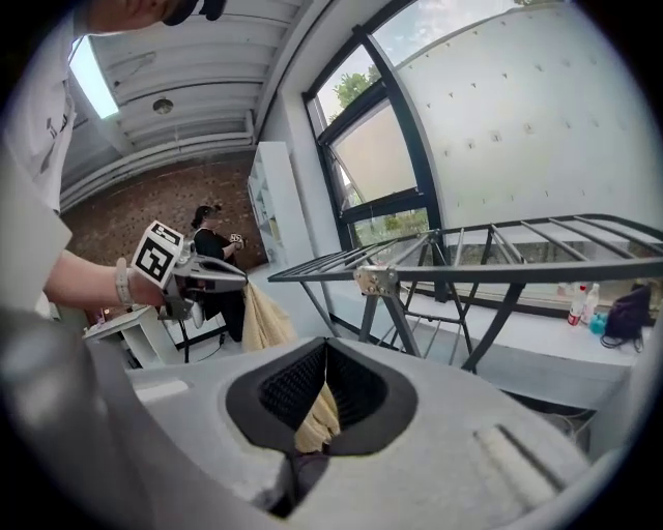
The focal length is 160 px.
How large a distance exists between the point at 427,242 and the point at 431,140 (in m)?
0.699

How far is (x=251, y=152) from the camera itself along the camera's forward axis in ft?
6.475

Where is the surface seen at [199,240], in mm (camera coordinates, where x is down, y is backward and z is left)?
(-168, -1077, 1071)

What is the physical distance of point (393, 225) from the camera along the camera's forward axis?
3.919 ft

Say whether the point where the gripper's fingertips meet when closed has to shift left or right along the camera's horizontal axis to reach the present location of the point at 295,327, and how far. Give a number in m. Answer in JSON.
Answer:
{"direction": "left", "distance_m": 0.296}

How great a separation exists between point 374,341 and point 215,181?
2.669m

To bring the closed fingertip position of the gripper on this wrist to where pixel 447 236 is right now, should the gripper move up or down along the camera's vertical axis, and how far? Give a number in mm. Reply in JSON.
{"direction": "up", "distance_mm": 203}

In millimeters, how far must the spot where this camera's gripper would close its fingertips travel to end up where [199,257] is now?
287

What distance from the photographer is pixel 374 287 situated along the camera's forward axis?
0.292 m

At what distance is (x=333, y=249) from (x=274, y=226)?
626mm

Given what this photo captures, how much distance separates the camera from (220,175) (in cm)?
177.1

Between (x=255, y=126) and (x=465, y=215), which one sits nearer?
(x=465, y=215)

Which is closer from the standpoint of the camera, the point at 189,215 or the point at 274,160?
the point at 274,160

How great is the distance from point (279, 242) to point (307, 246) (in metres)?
0.277

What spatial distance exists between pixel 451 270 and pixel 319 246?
1310 mm

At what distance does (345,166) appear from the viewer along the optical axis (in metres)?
1.415

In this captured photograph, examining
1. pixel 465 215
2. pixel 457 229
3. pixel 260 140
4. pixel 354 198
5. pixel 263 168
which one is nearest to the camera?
pixel 457 229

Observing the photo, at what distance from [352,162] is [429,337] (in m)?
1.533

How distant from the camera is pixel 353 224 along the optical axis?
5.238 ft

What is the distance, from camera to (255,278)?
4.100 feet

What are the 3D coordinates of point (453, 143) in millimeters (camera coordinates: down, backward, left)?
(-656, -609, -692)

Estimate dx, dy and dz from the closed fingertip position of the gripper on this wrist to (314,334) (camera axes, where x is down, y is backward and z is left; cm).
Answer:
(68.4, -136.4, 13.6)

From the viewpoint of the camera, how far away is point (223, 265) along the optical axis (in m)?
0.276

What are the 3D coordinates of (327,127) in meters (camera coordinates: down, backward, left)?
(-1.239, -1.199, 0.008)

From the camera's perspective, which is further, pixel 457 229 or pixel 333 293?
pixel 333 293

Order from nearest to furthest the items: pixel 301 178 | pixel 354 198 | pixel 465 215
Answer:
pixel 465 215
pixel 301 178
pixel 354 198

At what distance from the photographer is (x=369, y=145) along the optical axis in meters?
1.116
